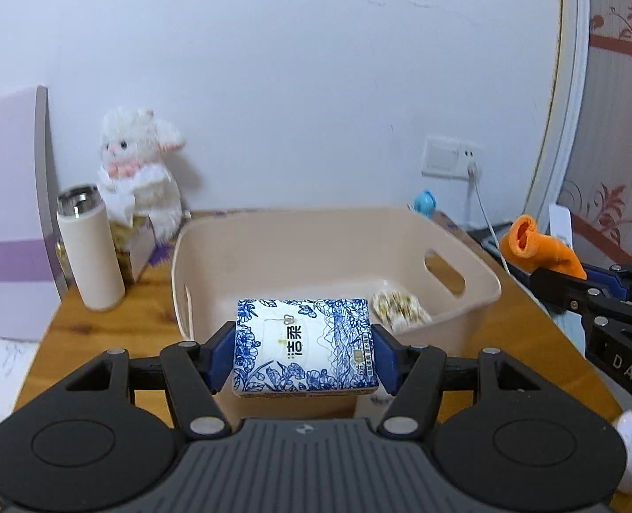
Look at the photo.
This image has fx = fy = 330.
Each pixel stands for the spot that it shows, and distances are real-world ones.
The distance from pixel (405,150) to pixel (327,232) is 36.3 centimeters.
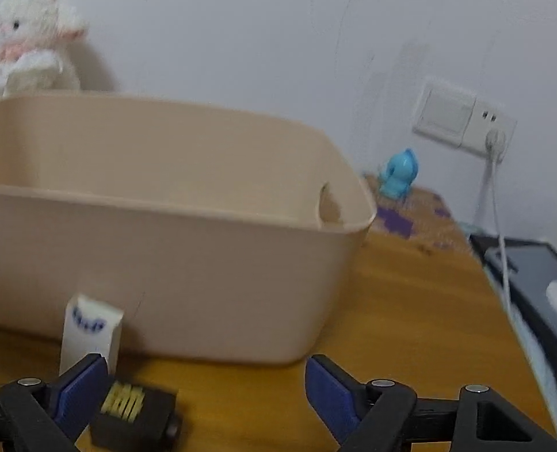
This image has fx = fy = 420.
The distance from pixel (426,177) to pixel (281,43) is 30.9 centimeters.
